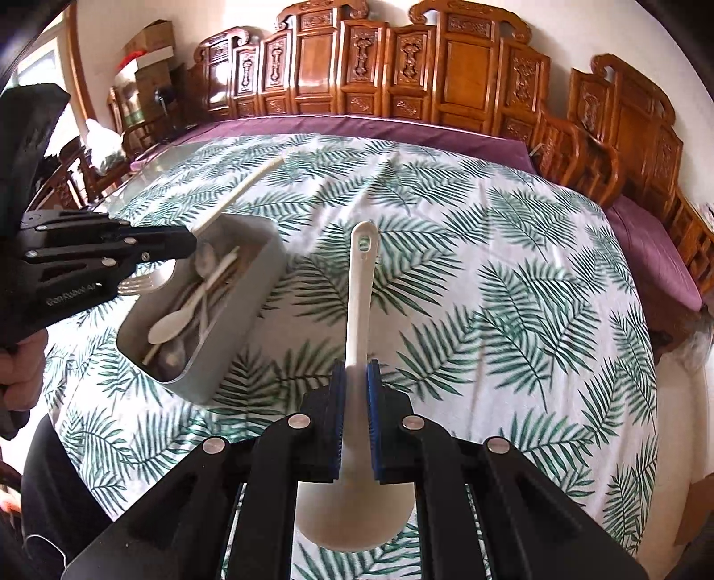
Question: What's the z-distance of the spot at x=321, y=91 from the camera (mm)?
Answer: ~1033 mm

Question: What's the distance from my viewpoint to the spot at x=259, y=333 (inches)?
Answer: ~10.4 in

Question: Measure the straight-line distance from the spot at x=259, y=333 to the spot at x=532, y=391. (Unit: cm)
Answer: ~27.3 cm

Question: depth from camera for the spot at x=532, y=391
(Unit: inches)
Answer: ~8.3 in

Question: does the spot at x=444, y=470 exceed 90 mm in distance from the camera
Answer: no

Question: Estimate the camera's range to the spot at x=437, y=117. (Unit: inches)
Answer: ~37.0 in

